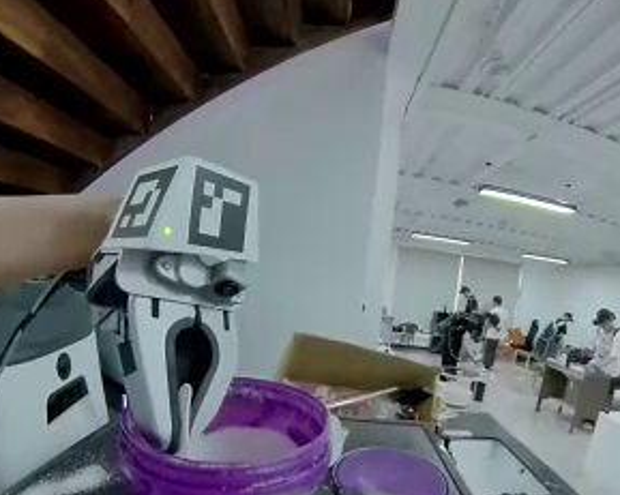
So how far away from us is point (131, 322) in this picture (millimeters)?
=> About 191 millimeters
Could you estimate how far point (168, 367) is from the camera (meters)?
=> About 0.193 meters
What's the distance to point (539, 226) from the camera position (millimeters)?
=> About 4199 millimeters
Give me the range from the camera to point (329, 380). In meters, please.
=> About 1.067 meters
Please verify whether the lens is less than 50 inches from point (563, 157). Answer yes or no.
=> No
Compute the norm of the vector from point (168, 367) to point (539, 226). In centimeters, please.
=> About 530.0 centimeters
